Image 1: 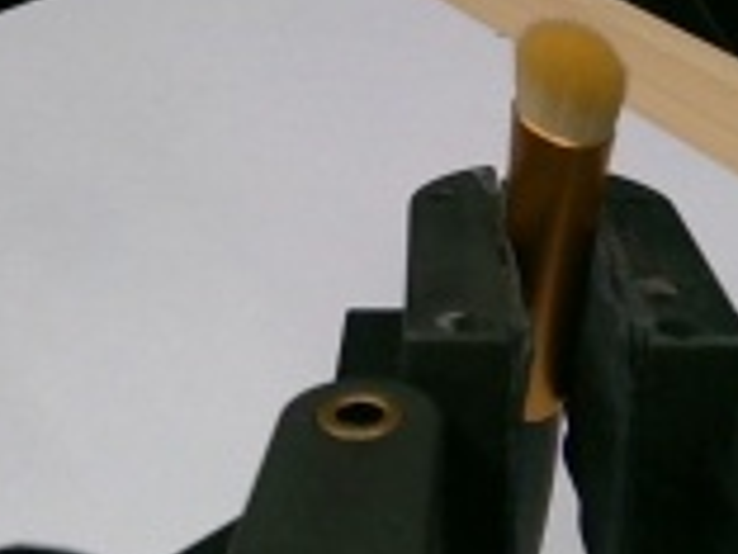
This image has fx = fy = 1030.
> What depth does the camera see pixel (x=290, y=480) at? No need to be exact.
approx. 0.06 m
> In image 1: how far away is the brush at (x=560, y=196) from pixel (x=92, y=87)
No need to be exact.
approx. 0.45 m
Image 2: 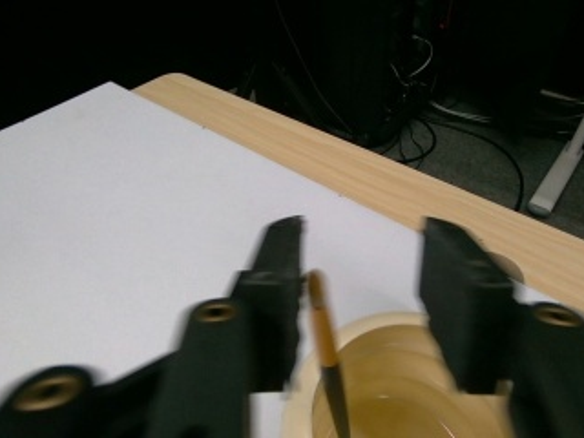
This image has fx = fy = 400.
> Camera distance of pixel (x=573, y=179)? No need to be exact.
approx. 1.32 m
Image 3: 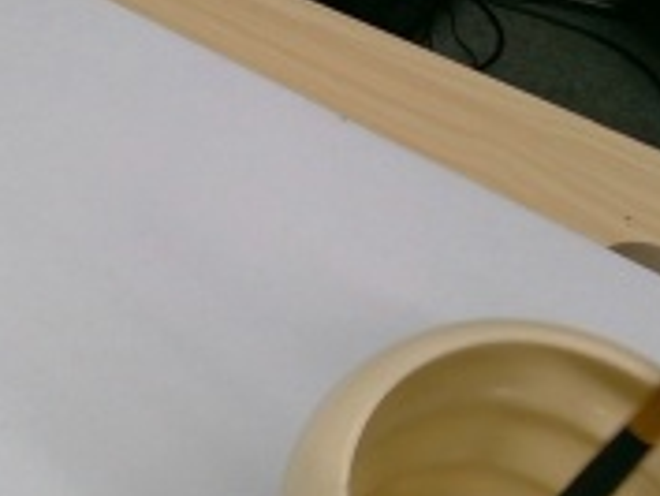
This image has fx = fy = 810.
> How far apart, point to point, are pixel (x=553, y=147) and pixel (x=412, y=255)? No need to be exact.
approx. 0.12 m
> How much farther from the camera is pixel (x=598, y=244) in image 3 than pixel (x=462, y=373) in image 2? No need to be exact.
0.26 m
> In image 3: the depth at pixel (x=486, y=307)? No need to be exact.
approx. 0.31 m
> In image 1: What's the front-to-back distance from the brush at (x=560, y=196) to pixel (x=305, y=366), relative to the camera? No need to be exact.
approx. 0.28 m
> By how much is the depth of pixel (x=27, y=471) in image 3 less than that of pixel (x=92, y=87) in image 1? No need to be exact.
0.25 m
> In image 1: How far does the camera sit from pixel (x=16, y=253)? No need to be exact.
approx. 0.43 m
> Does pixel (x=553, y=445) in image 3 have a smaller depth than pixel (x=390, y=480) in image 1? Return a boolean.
false
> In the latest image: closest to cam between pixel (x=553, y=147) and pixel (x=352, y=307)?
pixel (x=352, y=307)
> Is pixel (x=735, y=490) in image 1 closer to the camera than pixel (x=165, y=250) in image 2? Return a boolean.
true
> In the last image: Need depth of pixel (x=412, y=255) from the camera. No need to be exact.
approx. 0.32 m
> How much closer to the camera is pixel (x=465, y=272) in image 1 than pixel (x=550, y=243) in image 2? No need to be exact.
0.25 m
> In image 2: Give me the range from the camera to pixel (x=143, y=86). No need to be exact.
approx. 0.61 m
